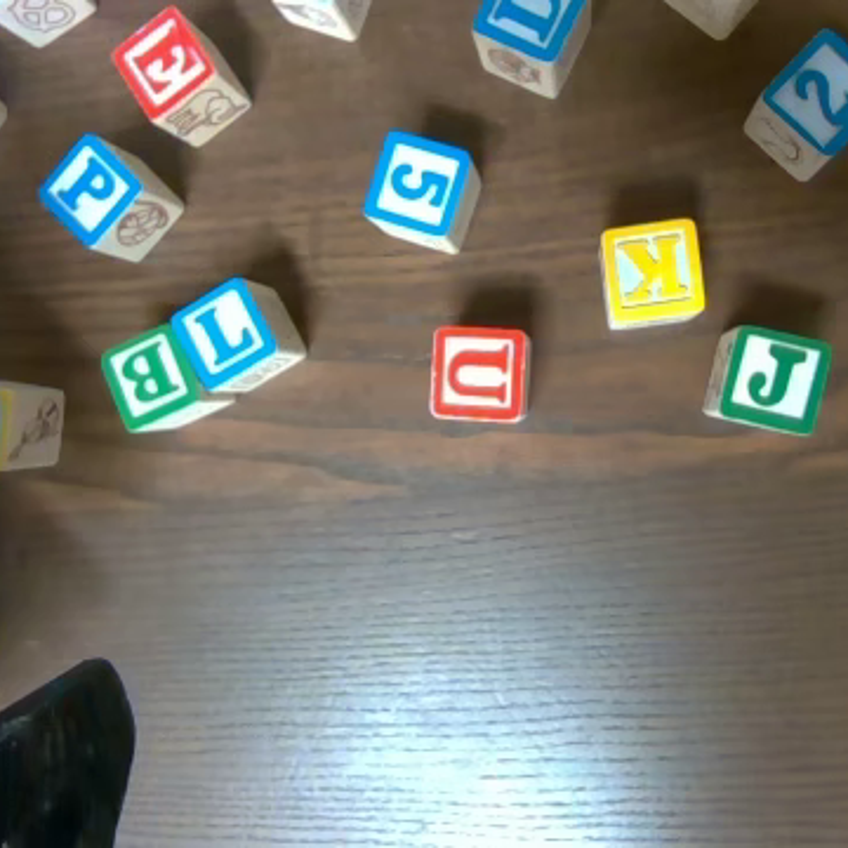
Q: After trading the spots of the yellow cube located at [651, 250] and the red-framed cube located at [479, 387], which way would the red-framed cube located at [479, 387] have moved in the picture, right or left?
A: Right.
Q: If this photo were mirrored left-to-right, would the red-framed cube located at [479, 387] appear on the left or right of the yellow cube located at [651, 250]?
A: Right.
